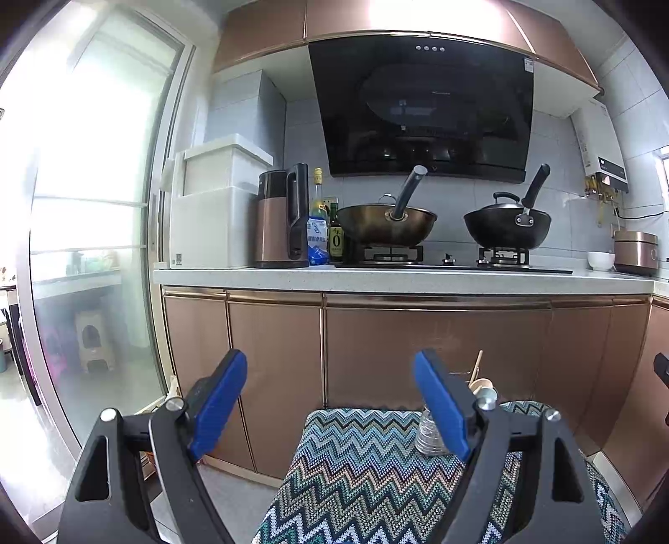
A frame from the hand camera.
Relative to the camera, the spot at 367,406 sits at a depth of 58 centimeters.
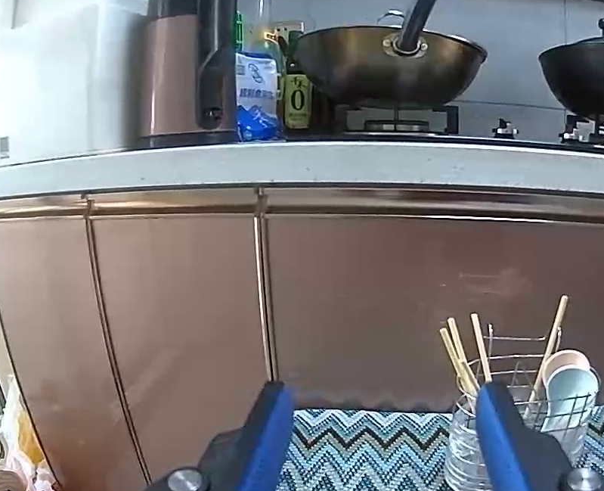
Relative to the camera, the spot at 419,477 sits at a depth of 44 centimeters.
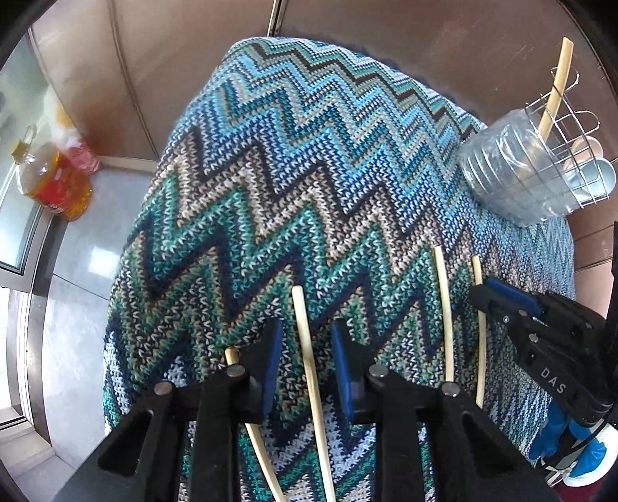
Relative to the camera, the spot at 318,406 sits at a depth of 11 centimeters.
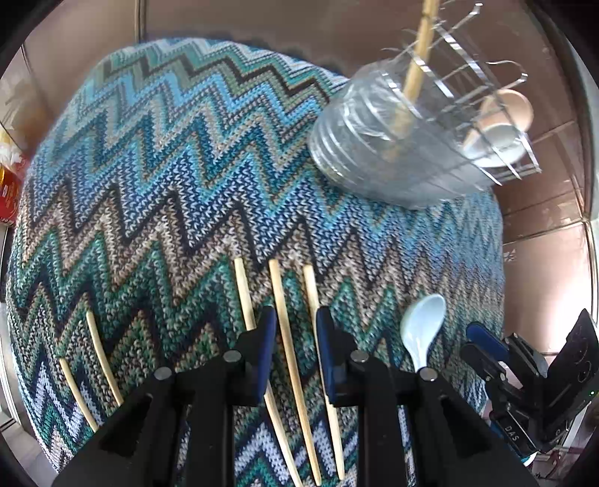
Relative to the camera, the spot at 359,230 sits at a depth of 17 centimeters.
